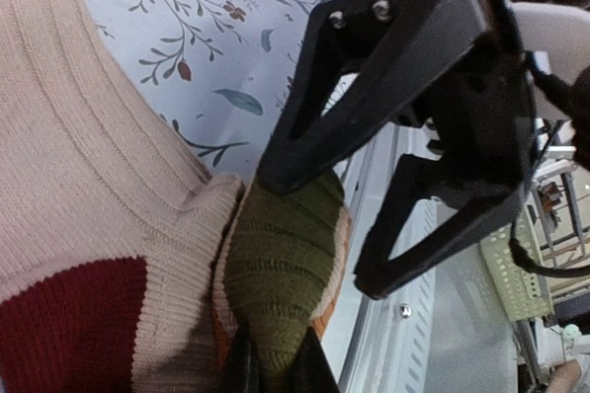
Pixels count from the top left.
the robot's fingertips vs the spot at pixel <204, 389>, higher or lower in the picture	higher
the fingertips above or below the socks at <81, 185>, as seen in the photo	below
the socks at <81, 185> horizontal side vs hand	left
